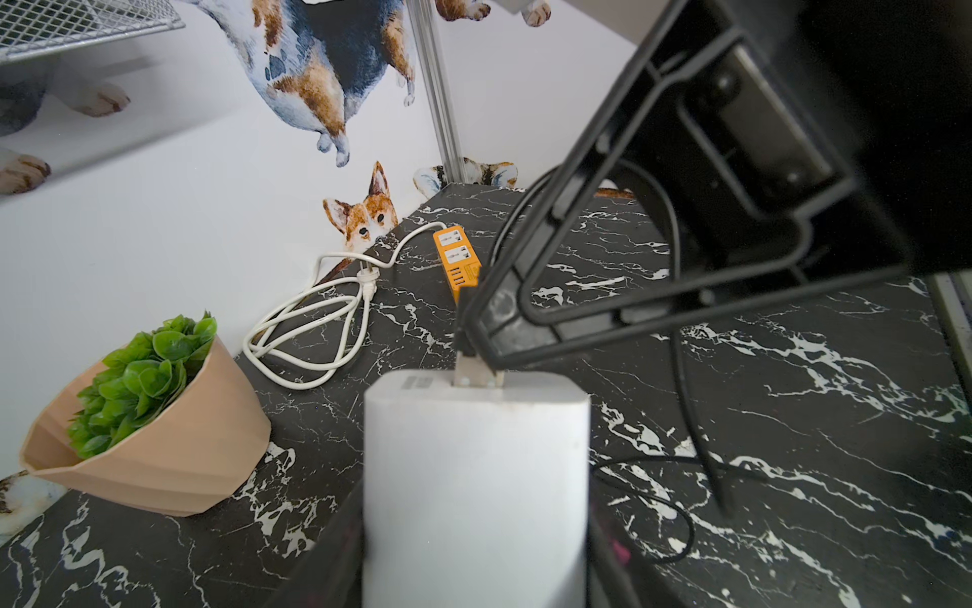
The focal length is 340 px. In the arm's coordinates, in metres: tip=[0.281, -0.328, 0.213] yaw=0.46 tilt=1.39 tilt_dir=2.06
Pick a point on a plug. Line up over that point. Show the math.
Plug: pixel (470, 370)
Spot straight below the gripper: (476, 488)
Gap right in the picture ≈ 0.005 m
Gap up in the picture ≈ 0.006 m
Picture right, in the arm's axes = (cos(yaw), sin(yaw)) = (cos(0.46), sin(0.46)) = (0.896, 0.444)
Picture up, in the arm's axes = (-sin(yaw), cos(yaw)) = (-0.444, 0.896)
Move = gap right · picture right + gap up · picture up = 0.005 · (0.896, 0.444) + 0.006 · (-0.444, 0.896) = (0.002, 0.008) m
Goal = tip + move = (0.281, -0.328) + (0.002, 0.008) = (0.283, -0.320) m
Length of the move = √(0.002² + 0.008²) = 0.008 m
Lined up before the move (within 0.02 m)? 0.008 < 0.02, so yes
